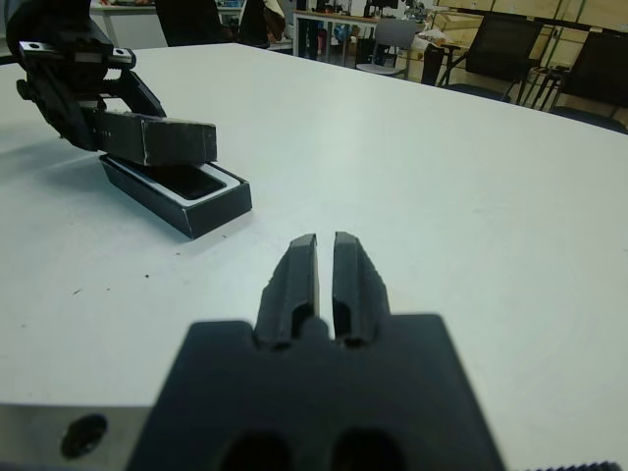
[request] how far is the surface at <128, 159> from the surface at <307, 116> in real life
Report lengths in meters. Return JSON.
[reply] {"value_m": 0.249}
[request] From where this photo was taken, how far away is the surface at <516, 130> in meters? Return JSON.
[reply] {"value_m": 0.393}
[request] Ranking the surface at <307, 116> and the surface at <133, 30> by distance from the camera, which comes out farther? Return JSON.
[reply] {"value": "surface at <133, 30>"}
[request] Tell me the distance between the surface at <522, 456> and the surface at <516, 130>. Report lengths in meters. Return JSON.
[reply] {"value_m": 0.420}
